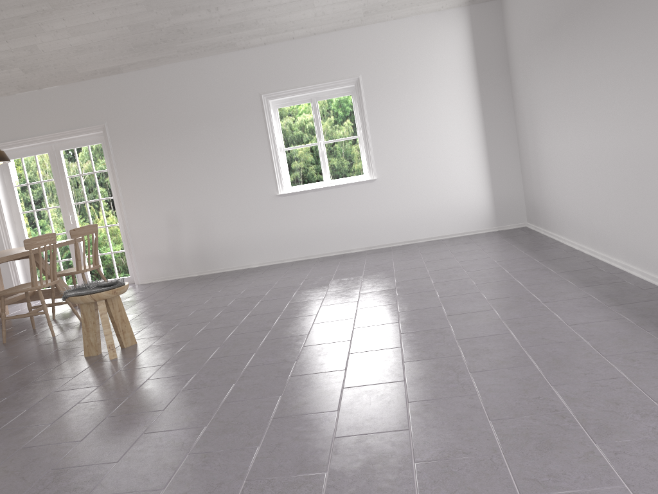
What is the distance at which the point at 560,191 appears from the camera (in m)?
5.34

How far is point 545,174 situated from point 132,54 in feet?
16.1

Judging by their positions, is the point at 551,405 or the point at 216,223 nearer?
the point at 551,405

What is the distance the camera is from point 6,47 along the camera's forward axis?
6.56 meters

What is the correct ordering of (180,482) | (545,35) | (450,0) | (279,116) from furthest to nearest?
1. (279,116)
2. (450,0)
3. (545,35)
4. (180,482)

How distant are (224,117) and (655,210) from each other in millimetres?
5004

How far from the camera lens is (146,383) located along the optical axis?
334 cm

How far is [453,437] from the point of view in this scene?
2.10 meters

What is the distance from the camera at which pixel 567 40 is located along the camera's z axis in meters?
4.57

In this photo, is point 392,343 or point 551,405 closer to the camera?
point 551,405

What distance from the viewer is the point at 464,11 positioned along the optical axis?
6.57 metres

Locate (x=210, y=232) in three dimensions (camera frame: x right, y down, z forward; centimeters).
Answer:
(-150, -18, 723)

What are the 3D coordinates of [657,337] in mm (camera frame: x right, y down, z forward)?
(1578, 433, 2736)

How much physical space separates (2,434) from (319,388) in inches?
64.6

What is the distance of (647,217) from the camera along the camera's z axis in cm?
361

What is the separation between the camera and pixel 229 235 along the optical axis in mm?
7218

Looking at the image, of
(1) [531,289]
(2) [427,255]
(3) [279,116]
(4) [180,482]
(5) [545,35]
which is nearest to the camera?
(4) [180,482]

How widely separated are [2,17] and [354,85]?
3952 mm

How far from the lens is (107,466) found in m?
2.34

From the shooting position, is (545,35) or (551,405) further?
(545,35)

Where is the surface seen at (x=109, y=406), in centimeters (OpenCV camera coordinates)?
(-118, 85, 305)

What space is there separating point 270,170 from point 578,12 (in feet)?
12.8

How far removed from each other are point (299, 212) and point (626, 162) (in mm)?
4050
